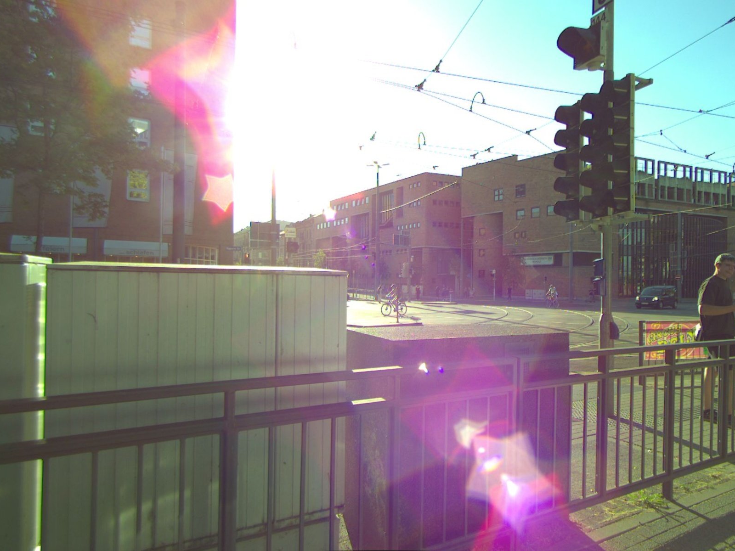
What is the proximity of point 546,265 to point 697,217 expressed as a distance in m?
24.1

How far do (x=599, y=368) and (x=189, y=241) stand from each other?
24664mm

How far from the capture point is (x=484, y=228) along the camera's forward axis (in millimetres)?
73159

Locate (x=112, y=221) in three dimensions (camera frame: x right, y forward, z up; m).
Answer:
(-13.87, 25.15, 2.84)

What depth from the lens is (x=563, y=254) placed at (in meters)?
62.4

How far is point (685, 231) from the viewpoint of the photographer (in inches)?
2526

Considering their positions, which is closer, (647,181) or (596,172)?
(596,172)

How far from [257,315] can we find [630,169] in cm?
2073

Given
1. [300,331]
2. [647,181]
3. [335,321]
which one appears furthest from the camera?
[647,181]

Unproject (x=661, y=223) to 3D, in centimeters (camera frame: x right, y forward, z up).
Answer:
(4232, 6368, 714)

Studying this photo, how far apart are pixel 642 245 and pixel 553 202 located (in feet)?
227

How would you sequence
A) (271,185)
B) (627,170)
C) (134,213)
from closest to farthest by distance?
(627,170)
(134,213)
(271,185)

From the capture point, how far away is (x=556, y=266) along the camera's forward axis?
62.8m

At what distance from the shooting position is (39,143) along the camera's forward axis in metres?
11.8

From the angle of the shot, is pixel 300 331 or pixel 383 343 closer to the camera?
pixel 383 343

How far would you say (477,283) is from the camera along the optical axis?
242ft

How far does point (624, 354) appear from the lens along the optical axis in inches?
393

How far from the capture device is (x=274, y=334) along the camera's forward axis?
44.0ft

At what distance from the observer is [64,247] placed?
937 inches

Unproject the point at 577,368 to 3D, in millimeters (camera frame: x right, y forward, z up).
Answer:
(3926, 8300, -1671)

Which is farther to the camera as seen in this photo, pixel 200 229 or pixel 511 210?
pixel 511 210

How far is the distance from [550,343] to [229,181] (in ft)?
72.3

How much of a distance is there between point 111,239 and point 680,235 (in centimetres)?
7116
